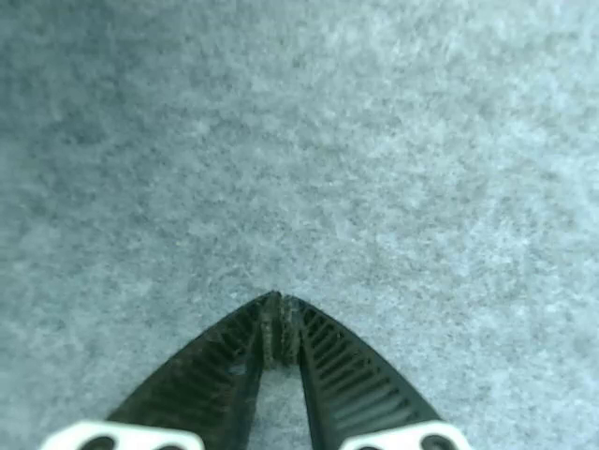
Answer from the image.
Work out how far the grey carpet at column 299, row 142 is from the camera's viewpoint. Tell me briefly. From the lens, the grey carpet at column 299, row 142 is about 11.6 centimetres away.
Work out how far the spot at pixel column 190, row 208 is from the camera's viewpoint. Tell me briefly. From the lens, the spot at pixel column 190, row 208 is about 11.5 centimetres away.
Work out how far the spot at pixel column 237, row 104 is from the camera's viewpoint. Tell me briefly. From the lens, the spot at pixel column 237, row 104 is about 11.4 centimetres away.
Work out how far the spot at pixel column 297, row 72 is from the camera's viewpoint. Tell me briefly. From the lens, the spot at pixel column 297, row 72 is about 11.5 centimetres away.
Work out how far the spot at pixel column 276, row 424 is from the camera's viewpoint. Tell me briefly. From the lens, the spot at pixel column 276, row 424 is about 12.0 centimetres away.
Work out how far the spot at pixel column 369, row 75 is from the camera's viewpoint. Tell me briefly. From the lens, the spot at pixel column 369, row 75 is about 11.6 centimetres away.
